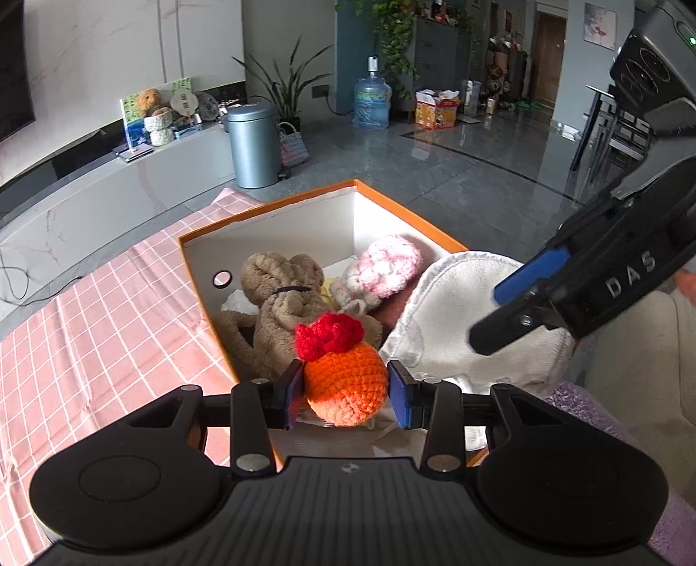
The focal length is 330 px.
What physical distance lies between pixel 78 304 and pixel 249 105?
131.1 centimetres

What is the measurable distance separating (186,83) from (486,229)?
164.2 centimetres

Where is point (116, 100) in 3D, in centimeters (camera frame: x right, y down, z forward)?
(-111.7, -91.0, 103.8)

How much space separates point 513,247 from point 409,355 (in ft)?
3.993

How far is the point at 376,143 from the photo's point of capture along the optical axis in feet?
6.568

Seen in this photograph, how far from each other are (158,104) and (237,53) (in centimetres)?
55.9

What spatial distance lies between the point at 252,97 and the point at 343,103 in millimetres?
807

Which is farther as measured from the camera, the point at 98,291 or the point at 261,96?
the point at 261,96

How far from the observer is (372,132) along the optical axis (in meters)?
2.170

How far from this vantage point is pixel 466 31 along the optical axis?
87.79 inches

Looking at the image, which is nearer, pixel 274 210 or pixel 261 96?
pixel 274 210

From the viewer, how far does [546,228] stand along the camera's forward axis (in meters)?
1.337

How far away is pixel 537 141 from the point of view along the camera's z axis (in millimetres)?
2445

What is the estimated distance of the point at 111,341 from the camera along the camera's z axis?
300mm

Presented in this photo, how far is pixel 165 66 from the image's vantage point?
1.128m

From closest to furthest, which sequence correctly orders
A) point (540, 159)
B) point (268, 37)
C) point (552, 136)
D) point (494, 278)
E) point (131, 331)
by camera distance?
point (494, 278), point (131, 331), point (268, 37), point (540, 159), point (552, 136)

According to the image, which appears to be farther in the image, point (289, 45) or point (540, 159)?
point (540, 159)

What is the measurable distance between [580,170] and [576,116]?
1355mm

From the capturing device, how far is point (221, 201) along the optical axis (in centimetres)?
53.0

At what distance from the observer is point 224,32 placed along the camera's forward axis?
4.058 ft

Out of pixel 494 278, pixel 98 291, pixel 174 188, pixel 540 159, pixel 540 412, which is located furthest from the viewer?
pixel 540 159

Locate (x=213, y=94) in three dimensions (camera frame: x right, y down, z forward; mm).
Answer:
(-751, -1078, 1426)

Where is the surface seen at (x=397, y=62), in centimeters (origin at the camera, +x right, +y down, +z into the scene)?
(37.3, -177.0, 203.7)
